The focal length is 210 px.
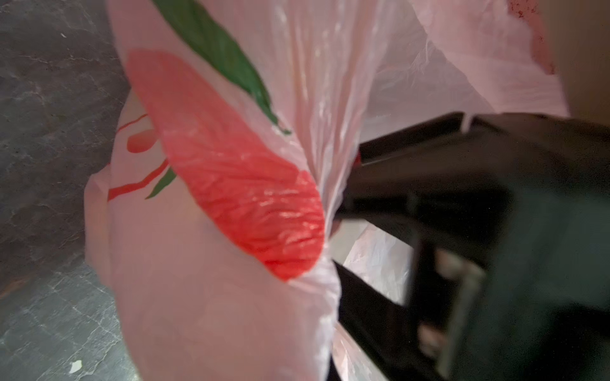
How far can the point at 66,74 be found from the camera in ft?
0.61

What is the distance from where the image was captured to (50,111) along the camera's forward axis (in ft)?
0.59

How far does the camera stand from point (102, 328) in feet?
0.60

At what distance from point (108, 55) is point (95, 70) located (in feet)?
0.06

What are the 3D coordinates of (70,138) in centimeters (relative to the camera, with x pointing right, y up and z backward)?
(-19.9, 4.0, -18.3)

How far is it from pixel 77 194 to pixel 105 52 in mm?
124

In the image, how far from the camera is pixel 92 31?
0.20m

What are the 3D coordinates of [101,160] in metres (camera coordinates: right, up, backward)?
(-0.180, 0.024, -0.191)

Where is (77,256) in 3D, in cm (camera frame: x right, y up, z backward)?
(-18.9, -5.3, -17.9)

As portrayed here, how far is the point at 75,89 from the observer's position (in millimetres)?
187

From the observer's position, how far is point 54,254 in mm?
173

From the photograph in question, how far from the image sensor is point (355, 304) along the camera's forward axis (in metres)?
0.08

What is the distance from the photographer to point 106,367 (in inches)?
7.16

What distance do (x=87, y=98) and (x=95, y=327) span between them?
0.18m

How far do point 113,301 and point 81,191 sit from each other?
9.3cm

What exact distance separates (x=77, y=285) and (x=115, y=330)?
47mm

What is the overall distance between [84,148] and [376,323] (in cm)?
25.5

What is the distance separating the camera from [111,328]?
185 mm
